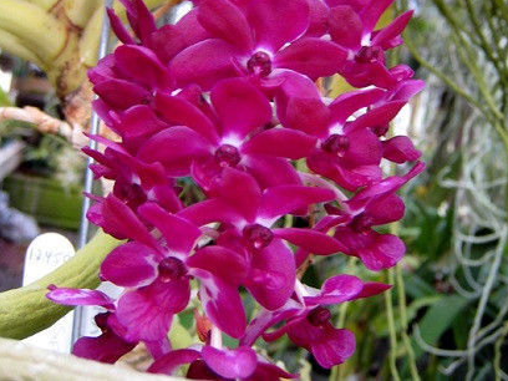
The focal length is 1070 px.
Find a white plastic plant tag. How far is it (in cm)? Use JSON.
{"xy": [36, 270], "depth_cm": 48.4}
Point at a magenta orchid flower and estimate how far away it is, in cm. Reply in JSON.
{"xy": [237, 82], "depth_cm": 34.4}
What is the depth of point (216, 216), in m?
0.342
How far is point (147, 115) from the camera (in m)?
0.353
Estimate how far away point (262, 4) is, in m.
0.357
